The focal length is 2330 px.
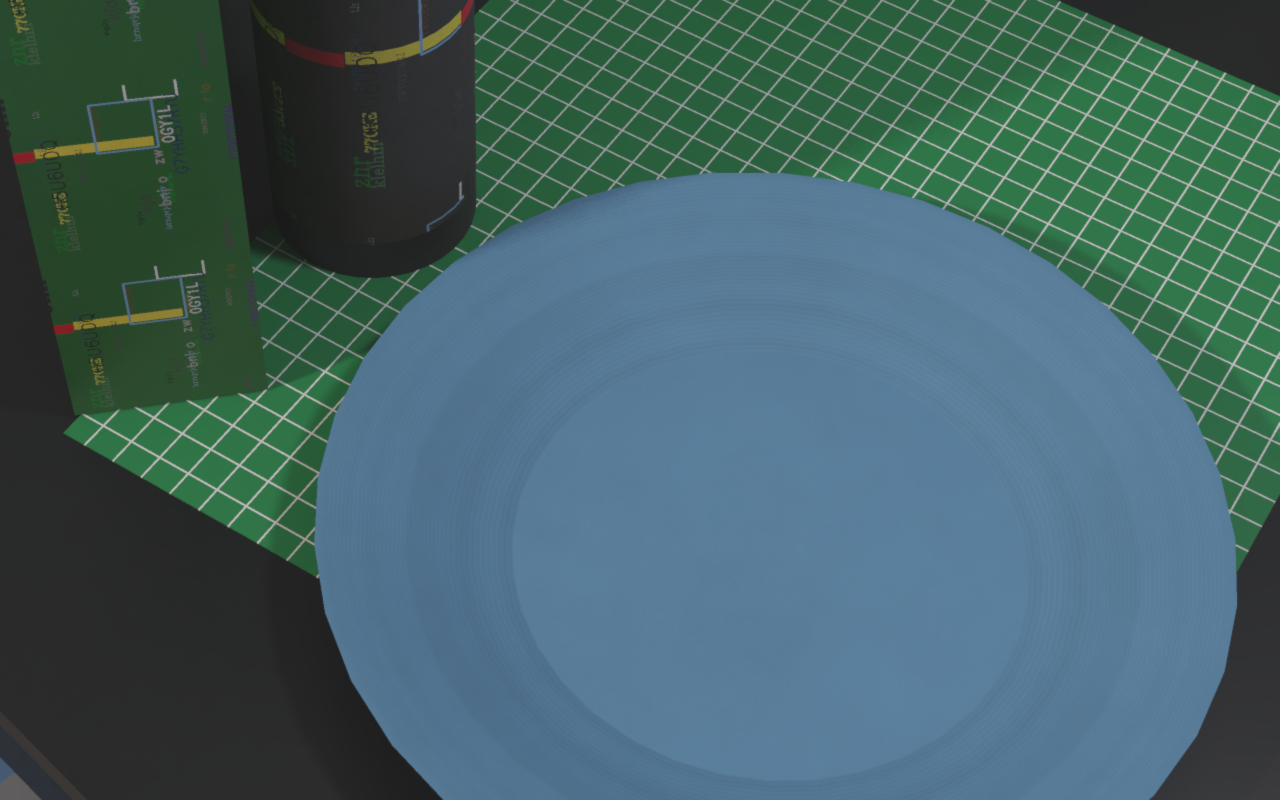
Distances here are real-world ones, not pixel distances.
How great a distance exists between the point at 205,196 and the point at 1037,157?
0.27m

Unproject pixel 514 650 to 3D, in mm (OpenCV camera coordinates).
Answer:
(-32, 64, 599)

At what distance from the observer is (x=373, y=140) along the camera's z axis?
25.07 inches

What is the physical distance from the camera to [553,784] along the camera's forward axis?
567 mm

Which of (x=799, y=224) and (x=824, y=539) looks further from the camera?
(x=799, y=224)

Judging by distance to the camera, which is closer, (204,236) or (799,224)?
(204,236)

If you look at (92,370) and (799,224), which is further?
(799,224)

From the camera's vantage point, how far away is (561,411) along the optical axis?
0.65 metres

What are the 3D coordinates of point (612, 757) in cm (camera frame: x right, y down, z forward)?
(-0.7, 8.9, 58.1)

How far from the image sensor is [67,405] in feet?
2.13

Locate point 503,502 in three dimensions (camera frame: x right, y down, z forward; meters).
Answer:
(-0.037, 0.028, 0.629)

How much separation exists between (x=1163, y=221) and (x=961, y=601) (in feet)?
0.53

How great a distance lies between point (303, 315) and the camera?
672 mm

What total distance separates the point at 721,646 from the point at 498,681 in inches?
2.34

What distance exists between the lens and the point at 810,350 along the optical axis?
66.7cm

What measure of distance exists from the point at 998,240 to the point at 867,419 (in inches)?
2.63

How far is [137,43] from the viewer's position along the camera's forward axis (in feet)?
1.78

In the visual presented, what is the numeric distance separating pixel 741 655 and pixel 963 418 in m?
0.10

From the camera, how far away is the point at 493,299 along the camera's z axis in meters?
0.66

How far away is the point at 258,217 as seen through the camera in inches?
27.35

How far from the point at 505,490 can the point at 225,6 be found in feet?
0.70
